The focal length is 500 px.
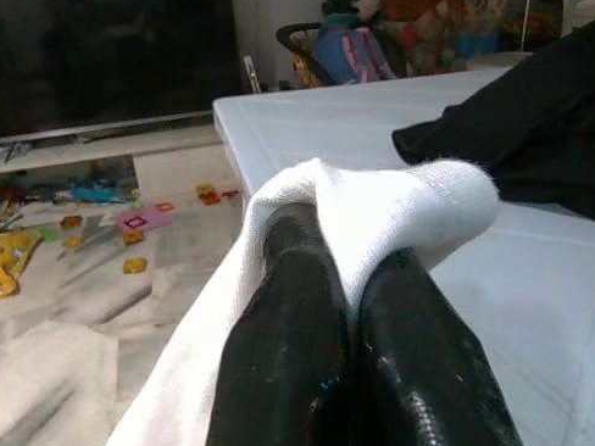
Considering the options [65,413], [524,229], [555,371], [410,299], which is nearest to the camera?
[410,299]

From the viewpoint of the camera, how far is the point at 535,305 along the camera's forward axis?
291mm

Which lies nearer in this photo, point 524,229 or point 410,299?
point 410,299

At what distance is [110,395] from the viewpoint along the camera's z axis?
47.39 inches

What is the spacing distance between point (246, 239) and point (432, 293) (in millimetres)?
47

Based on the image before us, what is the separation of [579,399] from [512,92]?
9.36 inches

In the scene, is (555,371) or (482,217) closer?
(482,217)

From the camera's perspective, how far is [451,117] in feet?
1.356

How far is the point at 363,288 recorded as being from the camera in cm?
6.9

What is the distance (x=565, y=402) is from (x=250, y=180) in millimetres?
382

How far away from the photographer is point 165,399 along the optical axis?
10.6 centimetres

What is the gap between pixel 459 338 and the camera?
0.203 feet

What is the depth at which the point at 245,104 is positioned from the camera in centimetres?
85.3

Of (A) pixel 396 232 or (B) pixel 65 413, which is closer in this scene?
(A) pixel 396 232

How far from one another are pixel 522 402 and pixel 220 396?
0.701 ft

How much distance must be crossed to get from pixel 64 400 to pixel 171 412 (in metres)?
1.276

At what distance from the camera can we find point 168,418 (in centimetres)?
10.3

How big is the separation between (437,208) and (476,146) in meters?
0.344

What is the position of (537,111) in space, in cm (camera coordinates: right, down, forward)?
(17.9, -8.3, 36.5)

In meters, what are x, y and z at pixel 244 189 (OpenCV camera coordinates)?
(-0.058, -0.037, 0.552)

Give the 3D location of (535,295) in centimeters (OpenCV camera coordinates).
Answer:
(14.3, 4.3, 29.9)

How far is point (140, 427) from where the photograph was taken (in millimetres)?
103

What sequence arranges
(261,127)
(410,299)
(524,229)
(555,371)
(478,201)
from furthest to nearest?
(261,127)
(524,229)
(555,371)
(478,201)
(410,299)
